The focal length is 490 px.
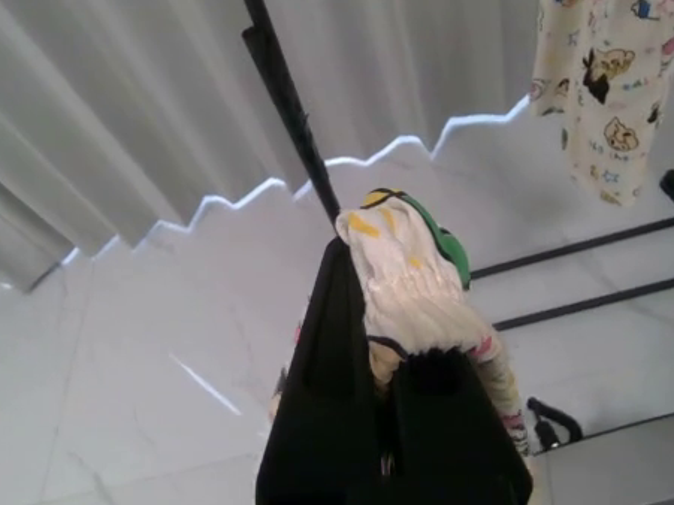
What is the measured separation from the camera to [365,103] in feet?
4.33

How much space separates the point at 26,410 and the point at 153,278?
0.47m

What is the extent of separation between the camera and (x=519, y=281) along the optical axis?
1083 millimetres

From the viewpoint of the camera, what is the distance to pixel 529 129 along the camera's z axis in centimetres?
133.3

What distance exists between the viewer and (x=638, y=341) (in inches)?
37.11

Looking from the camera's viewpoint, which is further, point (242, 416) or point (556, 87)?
point (242, 416)

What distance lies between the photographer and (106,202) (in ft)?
4.48

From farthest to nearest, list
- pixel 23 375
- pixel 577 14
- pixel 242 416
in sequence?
pixel 23 375 → pixel 242 416 → pixel 577 14

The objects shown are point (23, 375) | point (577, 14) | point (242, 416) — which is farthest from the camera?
point (23, 375)

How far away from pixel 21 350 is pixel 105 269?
321 mm

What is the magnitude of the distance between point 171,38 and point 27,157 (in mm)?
503

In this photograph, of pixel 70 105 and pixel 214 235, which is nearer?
pixel 70 105

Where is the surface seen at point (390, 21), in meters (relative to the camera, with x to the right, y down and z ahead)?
(0.126, -0.544, 1.149)

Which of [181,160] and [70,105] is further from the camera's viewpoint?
[181,160]

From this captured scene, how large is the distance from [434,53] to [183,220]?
0.84 meters

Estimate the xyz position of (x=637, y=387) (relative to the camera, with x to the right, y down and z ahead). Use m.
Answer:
(0.549, 0.247, 0.899)

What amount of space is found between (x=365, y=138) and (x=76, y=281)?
974 millimetres

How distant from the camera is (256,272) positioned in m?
1.30

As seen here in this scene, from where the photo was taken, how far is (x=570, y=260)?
3.541 feet

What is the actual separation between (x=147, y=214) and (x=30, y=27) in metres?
0.59

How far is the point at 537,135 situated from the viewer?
1.31m

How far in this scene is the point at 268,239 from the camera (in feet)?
4.45

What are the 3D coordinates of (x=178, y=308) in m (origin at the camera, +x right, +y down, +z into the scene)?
(-0.427, 0.151, 1.301)
